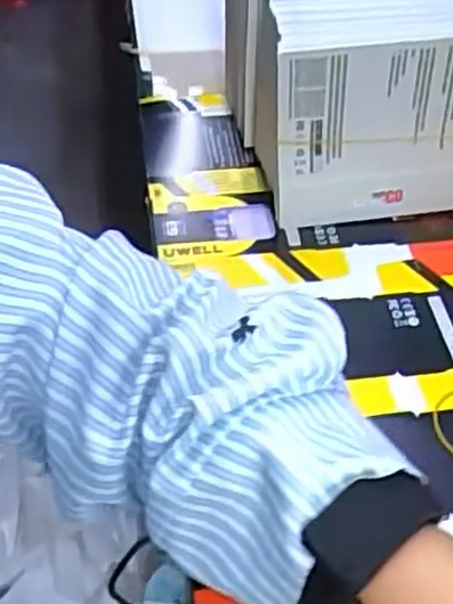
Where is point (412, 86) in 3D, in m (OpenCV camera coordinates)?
(0.099, -0.115, 0.409)

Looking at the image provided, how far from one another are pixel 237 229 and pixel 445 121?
0.136 meters

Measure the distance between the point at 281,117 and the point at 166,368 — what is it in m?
0.219

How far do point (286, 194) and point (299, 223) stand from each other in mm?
23

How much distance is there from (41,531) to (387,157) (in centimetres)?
57.3

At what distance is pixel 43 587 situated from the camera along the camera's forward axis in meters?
0.779

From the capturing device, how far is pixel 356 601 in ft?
0.710

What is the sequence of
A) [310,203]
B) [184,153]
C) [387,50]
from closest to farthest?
1. [387,50]
2. [310,203]
3. [184,153]

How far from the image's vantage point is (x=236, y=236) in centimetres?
46.7

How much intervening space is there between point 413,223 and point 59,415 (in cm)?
28.8

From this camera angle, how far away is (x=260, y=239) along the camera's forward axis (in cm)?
46.2

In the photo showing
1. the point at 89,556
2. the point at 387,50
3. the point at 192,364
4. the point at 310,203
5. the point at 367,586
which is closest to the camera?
the point at 367,586

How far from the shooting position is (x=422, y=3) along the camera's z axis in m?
0.419

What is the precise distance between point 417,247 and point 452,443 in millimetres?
134

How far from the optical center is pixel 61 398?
248 mm

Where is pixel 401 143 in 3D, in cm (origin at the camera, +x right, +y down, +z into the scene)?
(9.9, -9.0, 43.6)

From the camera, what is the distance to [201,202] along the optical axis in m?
0.480

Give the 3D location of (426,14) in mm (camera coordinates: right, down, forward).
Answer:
(106, -154, 410)

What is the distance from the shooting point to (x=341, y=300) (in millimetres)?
427

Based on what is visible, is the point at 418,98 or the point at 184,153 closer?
the point at 418,98

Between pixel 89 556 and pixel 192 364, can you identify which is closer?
pixel 192 364

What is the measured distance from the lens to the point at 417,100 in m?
0.417
